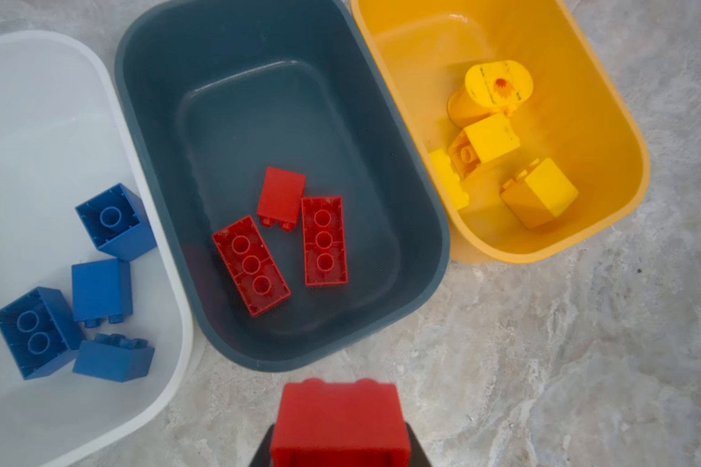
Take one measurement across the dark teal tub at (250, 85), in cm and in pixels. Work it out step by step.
Physical span ≈ 16.3 cm
Opposite edges: (159, 213), (401, 119)
Apparent span = √((401 - 159)² + (213 - 119)²) = 260 px
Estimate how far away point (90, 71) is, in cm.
20.8
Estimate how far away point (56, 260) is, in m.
0.235
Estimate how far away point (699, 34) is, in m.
0.338
